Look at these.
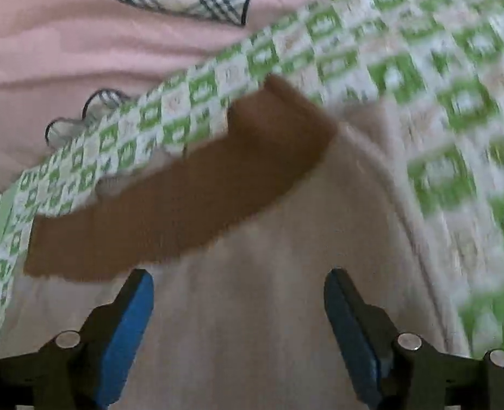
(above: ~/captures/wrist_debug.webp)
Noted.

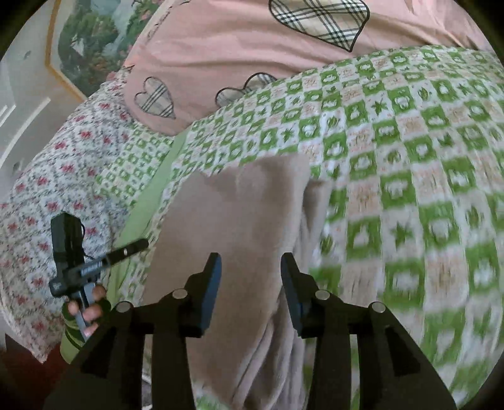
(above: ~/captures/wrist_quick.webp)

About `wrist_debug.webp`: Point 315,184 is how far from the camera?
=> I'd estimate 207 millimeters.
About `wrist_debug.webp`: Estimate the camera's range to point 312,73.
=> Approximately 278 millimeters.
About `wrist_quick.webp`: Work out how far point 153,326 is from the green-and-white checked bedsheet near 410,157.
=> That's roughly 260 millimeters.
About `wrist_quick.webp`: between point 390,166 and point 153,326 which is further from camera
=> point 390,166
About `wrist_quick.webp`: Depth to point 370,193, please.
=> It's 182 millimeters away.
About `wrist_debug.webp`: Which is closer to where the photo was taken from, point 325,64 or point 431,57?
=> Point 431,57 is nearer the lens.
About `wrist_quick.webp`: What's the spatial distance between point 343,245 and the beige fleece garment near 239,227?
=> Just about 108 millimeters.
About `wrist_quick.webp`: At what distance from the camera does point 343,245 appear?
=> I'd estimate 177 millimeters.
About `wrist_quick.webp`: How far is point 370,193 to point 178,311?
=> 205 millimeters
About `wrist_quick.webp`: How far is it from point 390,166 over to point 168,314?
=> Approximately 237 millimeters.
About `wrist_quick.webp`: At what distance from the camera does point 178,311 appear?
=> Somewhere near 68 millimeters.
